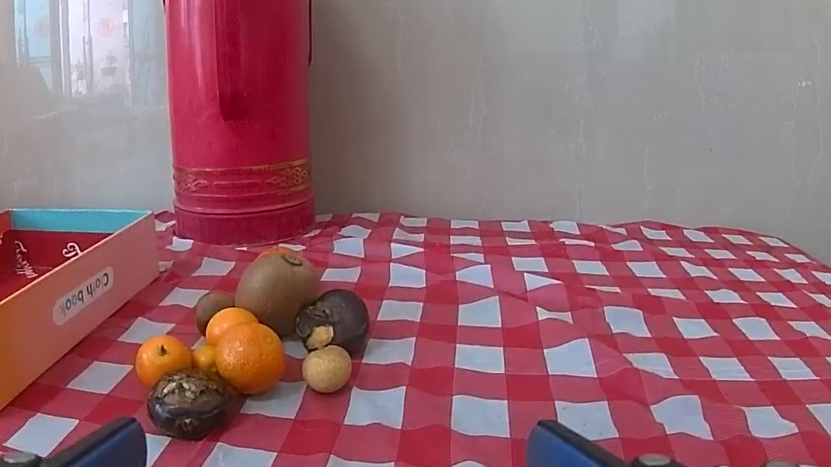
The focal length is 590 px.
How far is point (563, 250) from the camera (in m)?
0.524
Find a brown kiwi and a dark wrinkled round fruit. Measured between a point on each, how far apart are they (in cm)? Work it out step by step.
Brown kiwi: at (211, 303), depth ≈ 36.7 cm
Dark wrinkled round fruit: at (189, 403), depth ≈ 26.8 cm
Gap across the image ≈ 4.6 cm
Depth gap = 36.7 - 26.8 = 9.9 cm
Total distance = √(gap across the image² + depth gap²) = √(4.6² + 9.9²) = 10.9 cm
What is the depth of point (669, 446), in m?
0.243
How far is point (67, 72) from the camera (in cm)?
68.6
